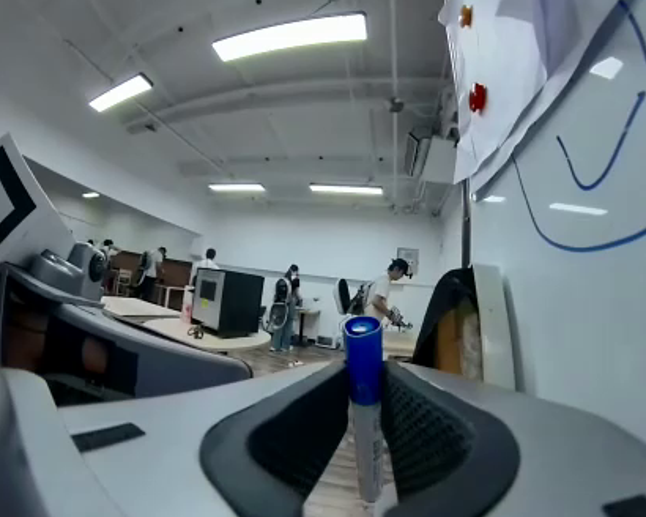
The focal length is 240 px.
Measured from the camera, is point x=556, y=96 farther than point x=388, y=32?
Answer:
nope
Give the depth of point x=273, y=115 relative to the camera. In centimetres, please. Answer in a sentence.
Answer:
Point x=273, y=115 has a depth from the camera of 304 centimeters.
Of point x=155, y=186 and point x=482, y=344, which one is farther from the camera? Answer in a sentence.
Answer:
Of point x=482, y=344 and point x=155, y=186, the more distant from the viewpoint is point x=155, y=186.
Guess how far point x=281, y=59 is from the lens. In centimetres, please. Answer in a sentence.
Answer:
From the viewpoint of this photo, point x=281, y=59 is 214 centimeters away.
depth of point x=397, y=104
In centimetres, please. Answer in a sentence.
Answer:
As far as I can tell, point x=397, y=104 is 184 centimeters from the camera.
